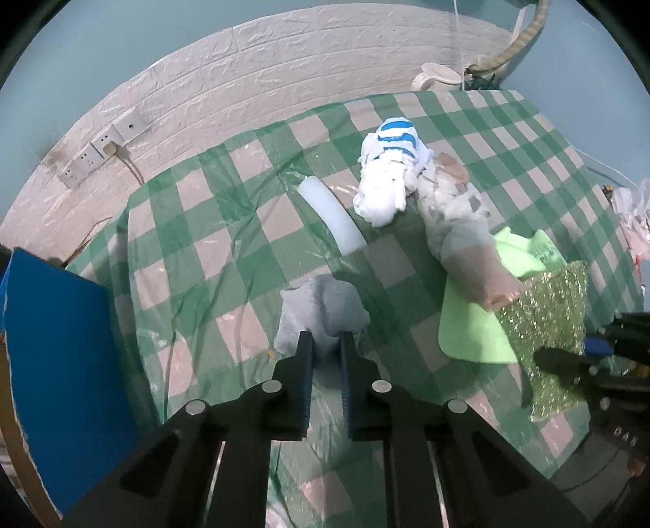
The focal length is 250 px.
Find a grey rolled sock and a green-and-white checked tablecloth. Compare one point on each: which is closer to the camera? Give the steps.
Grey rolled sock: pixel (323, 315), depth: about 12.4 cm
Green-and-white checked tablecloth: pixel (211, 252), depth: about 17.6 cm
Compare the depths: 12.4 < 17.6
Closer: grey rolled sock
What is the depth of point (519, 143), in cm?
21.2
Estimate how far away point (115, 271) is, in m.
0.171
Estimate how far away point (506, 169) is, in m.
0.204
